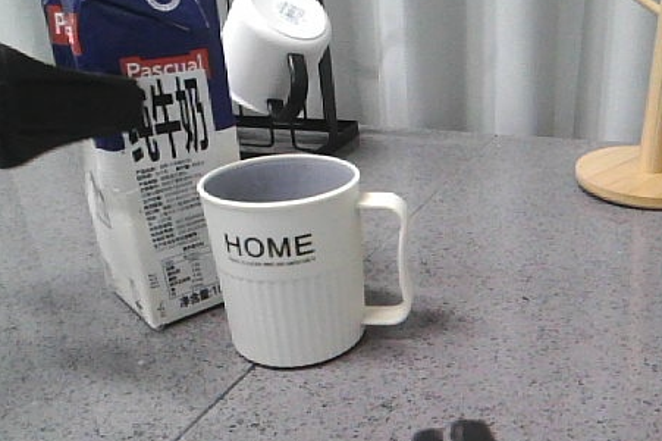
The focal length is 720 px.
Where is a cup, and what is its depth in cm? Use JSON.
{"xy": [282, 213], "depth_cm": 34.5}
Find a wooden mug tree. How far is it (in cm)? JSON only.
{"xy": [653, 174], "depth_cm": 62.2}
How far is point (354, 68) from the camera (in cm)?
85.0
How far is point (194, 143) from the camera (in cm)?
40.4
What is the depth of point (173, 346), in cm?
42.0
